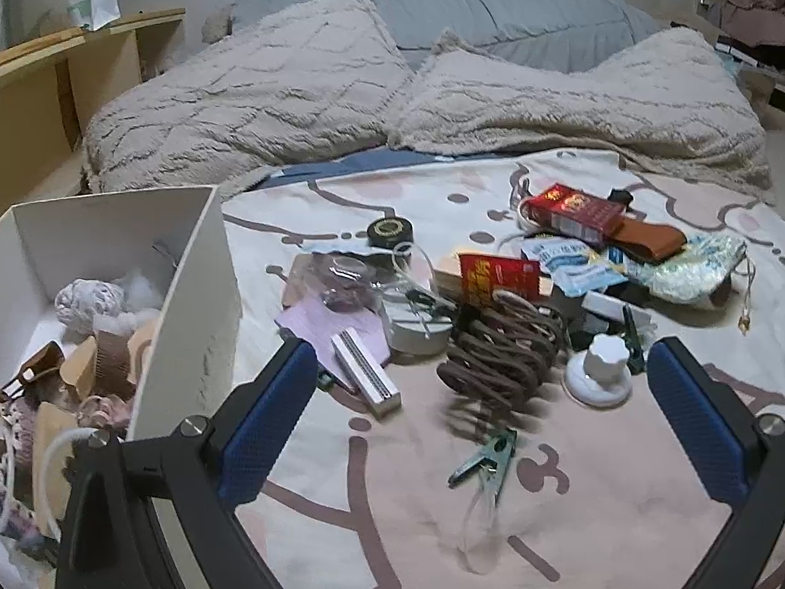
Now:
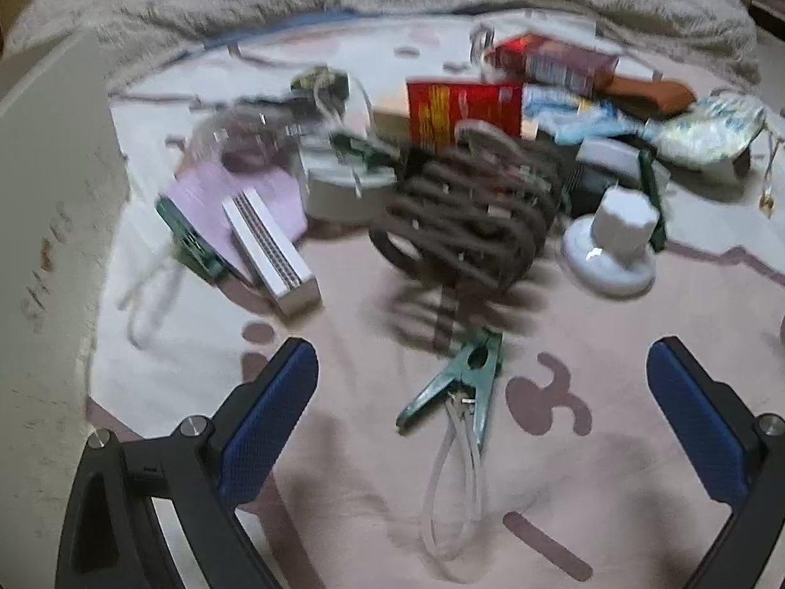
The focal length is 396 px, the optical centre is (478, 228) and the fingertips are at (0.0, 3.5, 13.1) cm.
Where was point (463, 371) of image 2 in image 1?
[490, 452]
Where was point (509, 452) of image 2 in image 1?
[515, 501]
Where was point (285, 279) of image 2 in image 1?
[380, 392]
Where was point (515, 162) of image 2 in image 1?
[531, 319]
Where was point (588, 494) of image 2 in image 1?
[562, 530]
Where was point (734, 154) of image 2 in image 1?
[710, 290]
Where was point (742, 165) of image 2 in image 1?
[721, 295]
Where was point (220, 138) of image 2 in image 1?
[324, 288]
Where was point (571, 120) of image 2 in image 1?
[581, 272]
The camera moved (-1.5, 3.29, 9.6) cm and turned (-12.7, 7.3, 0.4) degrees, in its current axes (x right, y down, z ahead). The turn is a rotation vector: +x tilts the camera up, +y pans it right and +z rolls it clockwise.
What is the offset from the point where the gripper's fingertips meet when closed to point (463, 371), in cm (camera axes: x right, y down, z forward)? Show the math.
In image 1: (490, 452)
Lens distortion: too large to triangulate
Depth ≈ 13.8 cm
Right of the camera ≈ -0.6 cm
Down from the camera ≈ 5.2 cm
Offset = (right, down, depth) - fingertips = (-0.6, 5.2, 13.8) - (0.0, 3.5, 13.1) = (-0.6, 1.7, 0.7) cm
Between the fingers? no
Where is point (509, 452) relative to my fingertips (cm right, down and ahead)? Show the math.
In image 1: (515, 501)
Lens distortion: too large to triangulate
Depth ≈ 12.3 cm
Right of the camera ≈ 1.1 cm
Down from the camera ≈ 7.8 cm
Offset = (right, down, depth) - fingertips = (1.1, 7.8, 12.3) - (0.0, 3.5, 13.1) = (1.1, 4.3, -0.8) cm
Between the fingers? no
